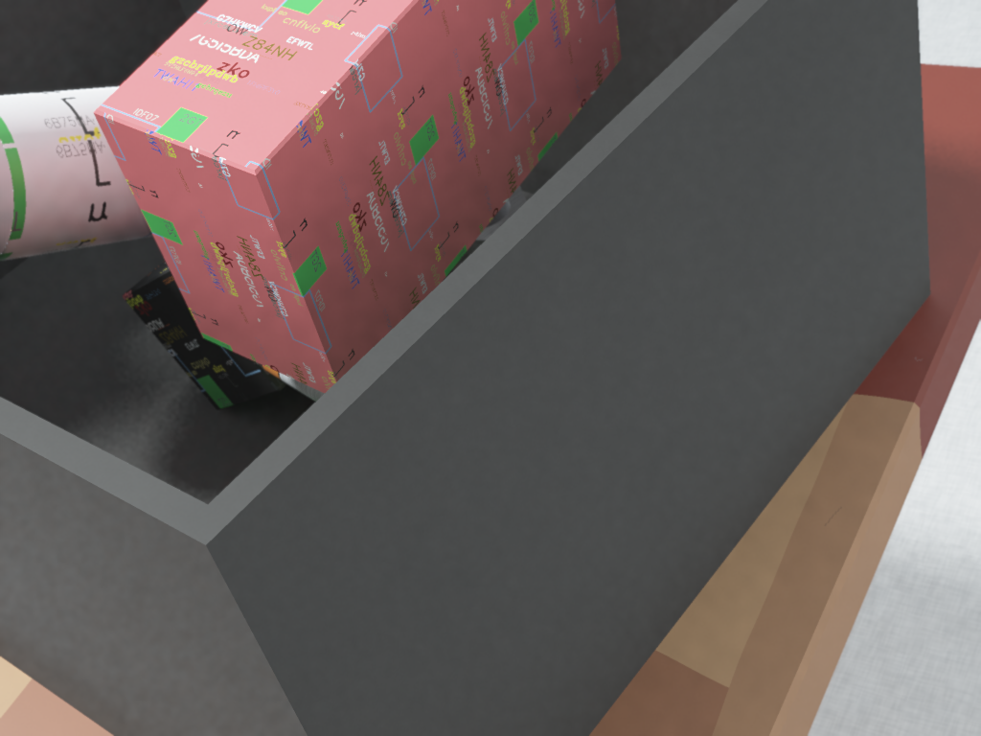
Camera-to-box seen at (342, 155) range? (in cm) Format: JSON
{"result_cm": 39.9}
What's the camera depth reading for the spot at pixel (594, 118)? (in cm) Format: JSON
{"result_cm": 59.6}
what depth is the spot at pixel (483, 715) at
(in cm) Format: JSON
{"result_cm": 39.5}
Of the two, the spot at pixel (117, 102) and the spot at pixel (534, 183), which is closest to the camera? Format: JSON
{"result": "spot at pixel (117, 102)"}
